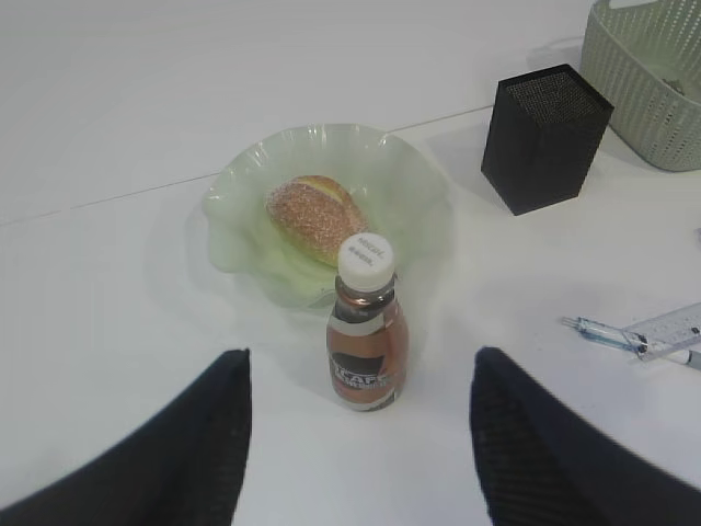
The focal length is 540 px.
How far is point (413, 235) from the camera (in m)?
0.492
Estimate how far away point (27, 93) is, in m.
0.681
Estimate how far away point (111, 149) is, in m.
0.611
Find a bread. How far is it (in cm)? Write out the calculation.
Position in the image: (310, 208)
Endpoints: (291, 242), (340, 186)
Span in the image = sqrt((340 - 291)^2 + (242 - 186)^2) = 74 px
True span: about 6.6 cm
Depth = focal length * true span / span in the image = 540 * 6.6 / 74 = 48.2 cm
